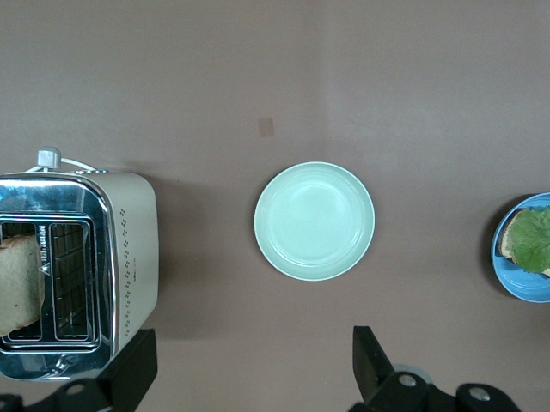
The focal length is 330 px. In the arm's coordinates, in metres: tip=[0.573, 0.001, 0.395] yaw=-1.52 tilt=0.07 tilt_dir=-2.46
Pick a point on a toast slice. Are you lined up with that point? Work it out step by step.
Toast slice: pixel (21, 279)
Spot straight below the gripper: (261, 214)
Error right in the image: about -0.271 m
Error up in the image: about -0.040 m
Image right, in the arm's axes = (cos(yaw), sin(yaw)) = (cos(-1.52), sin(-1.52)) = (0.051, -0.999)
Image up, in the arm's axes = (-sin(yaw), cos(yaw)) = (0.999, 0.051)
Move = error right * image right + error up * image up = -0.271 * (0.051, -0.999) + (-0.040) * (0.999, 0.051) = (-0.054, 0.269) m
New position = tip + move = (0.573, 0.001) + (-0.054, 0.269) = (0.519, 0.270) m
Distance to move = sqrt((-0.054)^2 + 0.269^2) = 0.274 m
Lined up (within 0.02 m)? 0.274 >= 0.02, so no
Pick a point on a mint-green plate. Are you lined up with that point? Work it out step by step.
Mint-green plate: pixel (314, 218)
Spot straight below the gripper: (261, 214)
Error right in the image: about 0.088 m
Error up in the image: about -0.013 m
Image right, in the arm's axes = (cos(yaw), sin(yaw)) = (cos(-1.52), sin(-1.52)) = (0.051, -0.999)
Image up, in the arm's axes = (-sin(yaw), cos(yaw)) = (0.999, 0.051)
Move = error right * image right + error up * image up = 0.088 * (0.051, -0.999) + (-0.013) * (0.999, 0.051) = (-0.008, -0.089) m
New position = tip + move = (0.573, 0.001) + (-0.008, -0.089) = (0.565, -0.088) m
Distance to move = sqrt((-0.008)^2 + (-0.089)^2) = 0.089 m
Lined up (within 0.02 m)? 0.089 >= 0.02, so no
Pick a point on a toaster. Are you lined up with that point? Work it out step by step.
Toaster: pixel (90, 216)
Spot straight below the gripper: (261, 214)
Error right in the image: about -0.189 m
Error up in the image: about 0.029 m
Image right, in the arm's axes = (cos(yaw), sin(yaw)) = (cos(-1.52), sin(-1.52)) = (0.051, -0.999)
Image up, in the arm's axes = (-sin(yaw), cos(yaw)) = (0.999, 0.051)
Move = error right * image right + error up * image up = -0.189 * (0.051, -0.999) + 0.029 * (0.999, 0.051) = (0.019, 0.190) m
New position = tip + move = (0.573, 0.001) + (0.019, 0.190) = (0.592, 0.191) m
Distance to move = sqrt(0.019^2 + 0.190^2) = 0.191 m
Lined up (within 0.02 m)? 0.191 >= 0.02, so no
